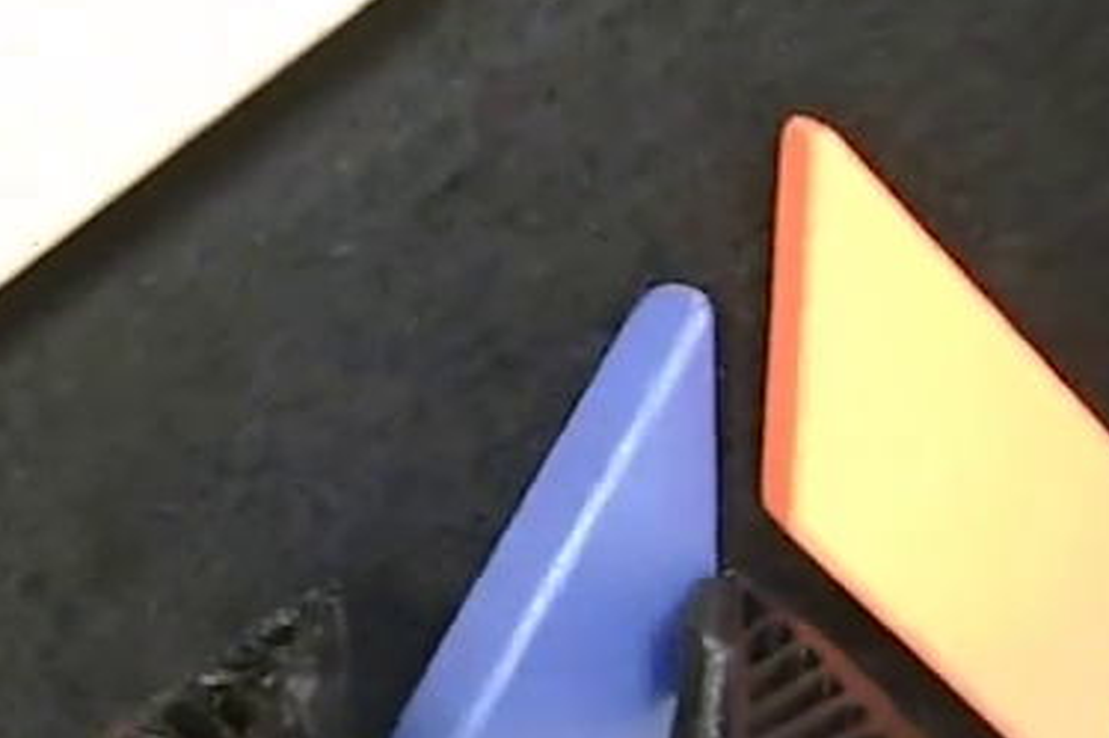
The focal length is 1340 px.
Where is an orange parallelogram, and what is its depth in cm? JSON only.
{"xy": [959, 469], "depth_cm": 11.8}
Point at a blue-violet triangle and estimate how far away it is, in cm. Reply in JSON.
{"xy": [588, 617], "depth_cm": 12.0}
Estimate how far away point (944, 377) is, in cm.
11.5
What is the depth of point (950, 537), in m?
0.120
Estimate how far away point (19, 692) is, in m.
0.124
